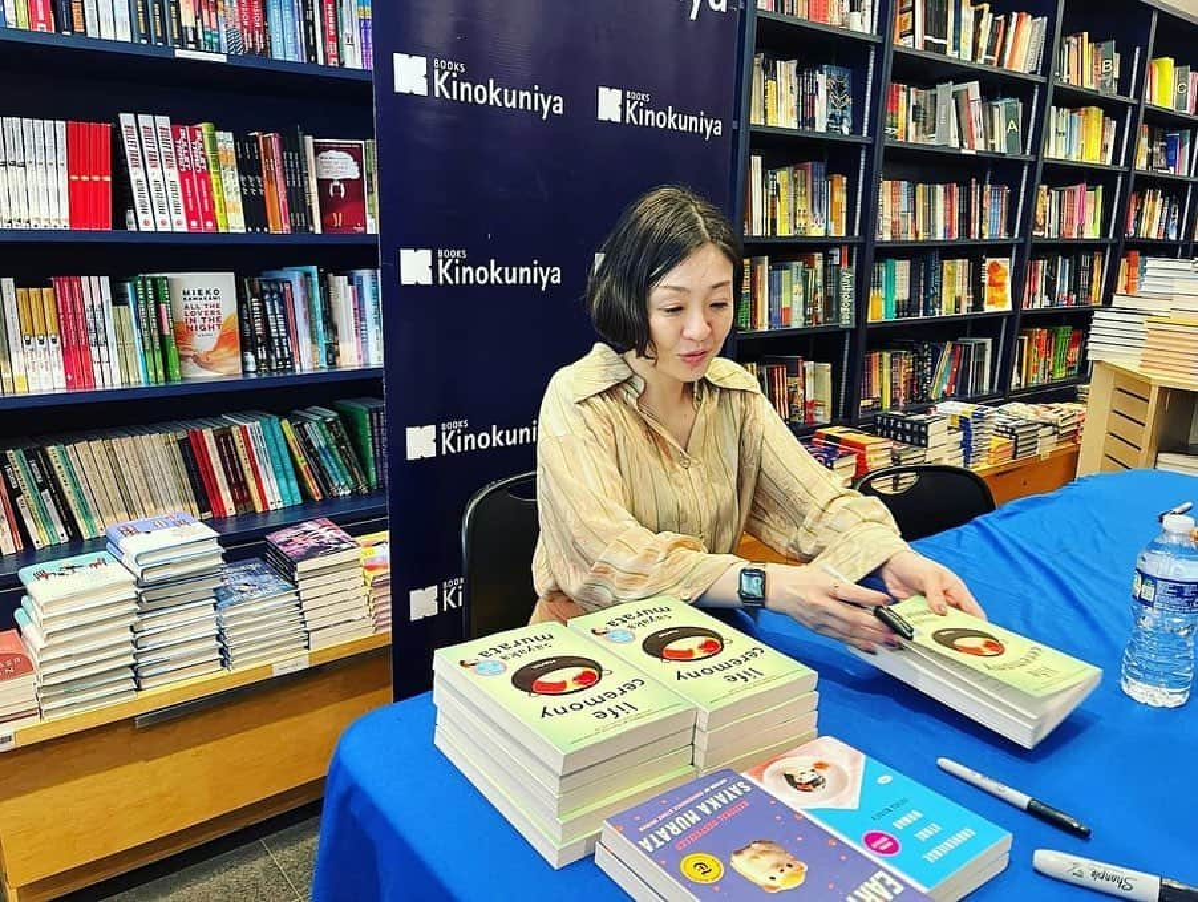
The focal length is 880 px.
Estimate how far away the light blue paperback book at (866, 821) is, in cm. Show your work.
Edges: (793, 749), (990, 879)
Actual size parallel to the image plane ≈ 21.5 cm
Size in pixels = √((990 − 793)² + (879 − 749)²) = 236 px
Distance = focal length × actual size ÷ size in pixels = 880 × 21.5 ÷ 236 = 80.2 cm
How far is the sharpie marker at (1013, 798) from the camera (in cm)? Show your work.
Edges: (936, 760), (1091, 834)
Actual size parallel to the image plane ≈ 17.1 cm
Size in pixels = √((1091 − 936)² + (834 − 760)²) = 172 px
Distance = focal length × actual size ÷ size in pixels = 880 × 17.1 ÷ 172 = 87.5 cm
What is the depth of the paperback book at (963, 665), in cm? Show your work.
Edges: (889, 607), (1079, 706)
Actual size parallel to the image plane ≈ 25.4 cm
Size in pixels = √((1079 − 889)² + (706 − 607)²) = 214 px
Distance = focal length × actual size ÷ size in pixels = 880 × 25.4 ÷ 214 = 104.4 cm
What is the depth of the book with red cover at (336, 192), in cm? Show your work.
Edges: (337, 139), (343, 234)
Actual size parallel to the image plane ≈ 25.3 cm
Size in pixels = √((343 − 337)² + (234 − 139)²) = 95 px
Distance = focal length × actual size ÷ size in pixels = 880 × 25.3 ÷ 95 = 234.4 cm
